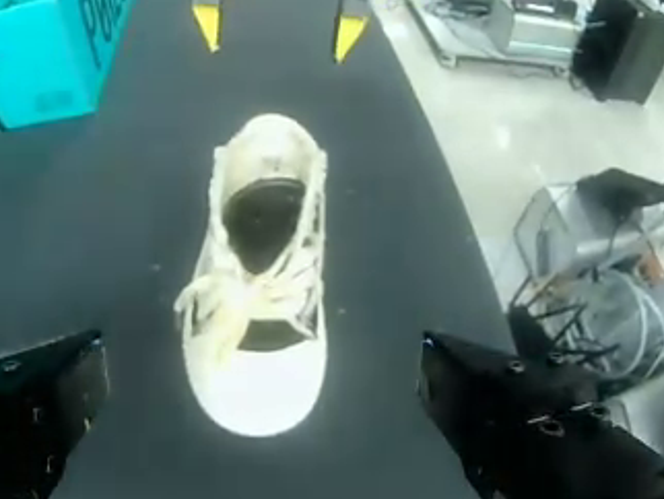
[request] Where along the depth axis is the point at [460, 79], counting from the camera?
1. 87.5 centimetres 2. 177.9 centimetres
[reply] 2
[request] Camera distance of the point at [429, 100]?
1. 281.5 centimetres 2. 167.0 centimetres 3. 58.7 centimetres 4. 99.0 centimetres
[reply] 2
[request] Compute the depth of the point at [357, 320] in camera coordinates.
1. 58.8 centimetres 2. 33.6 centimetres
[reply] 2
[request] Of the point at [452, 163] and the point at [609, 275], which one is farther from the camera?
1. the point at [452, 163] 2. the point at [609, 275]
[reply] 1
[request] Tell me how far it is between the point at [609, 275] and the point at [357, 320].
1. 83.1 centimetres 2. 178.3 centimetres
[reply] 1
